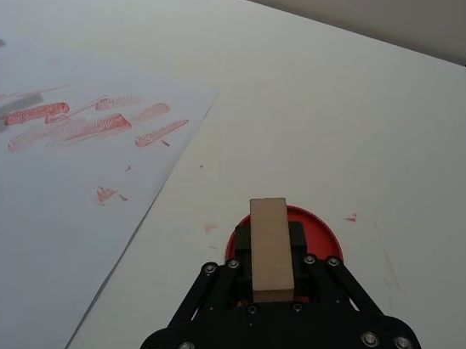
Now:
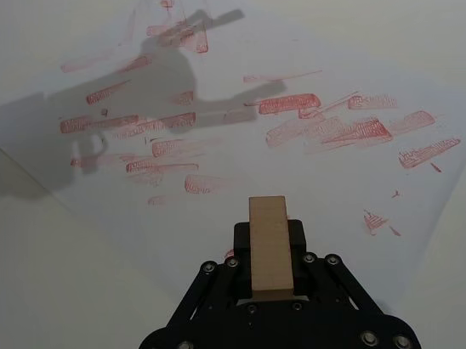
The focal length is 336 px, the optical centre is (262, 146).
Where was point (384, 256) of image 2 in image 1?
[111, 219]
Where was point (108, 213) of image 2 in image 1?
out of view
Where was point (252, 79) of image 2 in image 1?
[3, 97]
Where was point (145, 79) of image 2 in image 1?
out of view
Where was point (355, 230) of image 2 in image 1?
[87, 204]
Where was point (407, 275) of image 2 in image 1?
[130, 230]
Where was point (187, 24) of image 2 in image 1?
out of view
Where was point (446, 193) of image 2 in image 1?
[173, 160]
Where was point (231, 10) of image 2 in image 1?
out of view
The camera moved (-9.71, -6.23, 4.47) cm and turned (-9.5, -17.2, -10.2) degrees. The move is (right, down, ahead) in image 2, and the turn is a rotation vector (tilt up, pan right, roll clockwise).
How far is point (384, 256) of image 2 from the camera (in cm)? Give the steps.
In image 1: (111, 219)
Lens distortion: small
Corrected for the turn = (111, 219) rotated by (9.5, 17.2, 10.2) degrees = (217, 142)
Disparity in x = 217 - 384 = -167 px
Pixels from centre = 217 - 262 = -45 px
Depth = (focal length × move right - pixels from centre × move ahead) / disparity = (336 × (-9.71) - (-45) × 4.47) / (-167) = (-3262.56 - (-201.15)) / (-167) = -3061.41 / (-167) = 18.3 cm
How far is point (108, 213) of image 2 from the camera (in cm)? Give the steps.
In image 1: out of view, so can't triangulate
Depth by eye ≈ 20.6 cm
